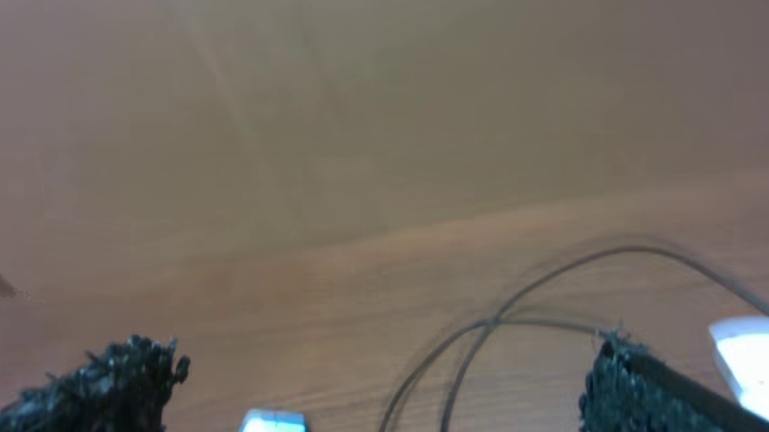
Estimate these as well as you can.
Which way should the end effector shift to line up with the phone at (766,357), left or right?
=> right
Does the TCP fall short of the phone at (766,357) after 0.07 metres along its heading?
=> yes
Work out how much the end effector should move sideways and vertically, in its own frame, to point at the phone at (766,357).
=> right by 0.279 metres, down by 0.164 metres
